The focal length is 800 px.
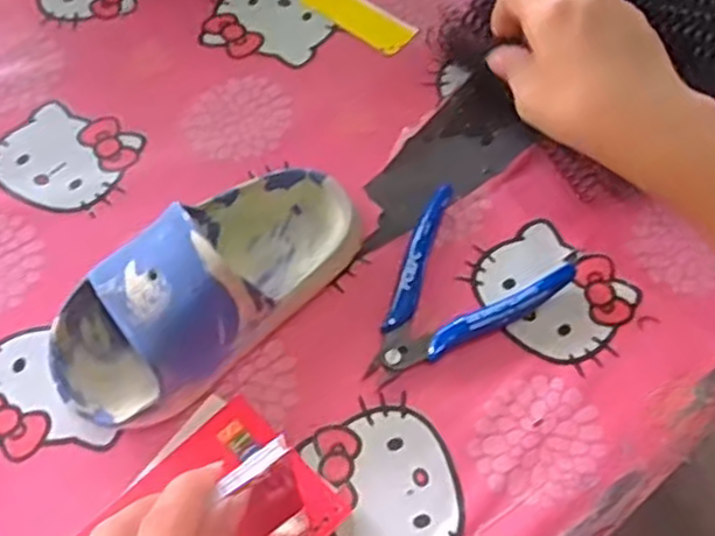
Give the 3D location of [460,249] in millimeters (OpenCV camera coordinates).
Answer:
(57, -10, 448)

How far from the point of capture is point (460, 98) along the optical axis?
49.9cm

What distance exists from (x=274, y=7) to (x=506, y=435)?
1.050 feet

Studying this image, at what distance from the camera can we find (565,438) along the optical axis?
39.5 centimetres

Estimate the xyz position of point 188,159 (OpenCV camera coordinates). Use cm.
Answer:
(-10.1, -6.5, 47.1)

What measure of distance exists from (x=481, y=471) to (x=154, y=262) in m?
0.187

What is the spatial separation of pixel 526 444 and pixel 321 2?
32.3 cm

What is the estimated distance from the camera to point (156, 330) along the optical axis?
370 millimetres

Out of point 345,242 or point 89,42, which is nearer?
point 345,242

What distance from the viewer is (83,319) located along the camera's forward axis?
0.407 m

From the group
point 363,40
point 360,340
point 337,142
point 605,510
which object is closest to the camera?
point 605,510

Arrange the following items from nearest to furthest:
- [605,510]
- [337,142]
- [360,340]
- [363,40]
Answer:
[605,510], [360,340], [337,142], [363,40]

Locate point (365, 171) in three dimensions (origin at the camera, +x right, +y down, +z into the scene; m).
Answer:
(0.005, -0.057, 0.469)

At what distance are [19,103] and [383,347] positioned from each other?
0.909 feet

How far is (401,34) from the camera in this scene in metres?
0.525

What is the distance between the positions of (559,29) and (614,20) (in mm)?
29

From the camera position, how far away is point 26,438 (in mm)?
388

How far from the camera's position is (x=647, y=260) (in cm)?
44.7

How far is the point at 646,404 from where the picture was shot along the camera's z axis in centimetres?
40.4

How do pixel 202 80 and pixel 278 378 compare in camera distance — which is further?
pixel 202 80

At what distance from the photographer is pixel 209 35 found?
0.521m

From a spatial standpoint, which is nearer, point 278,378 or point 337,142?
point 278,378

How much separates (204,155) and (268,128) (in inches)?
1.66
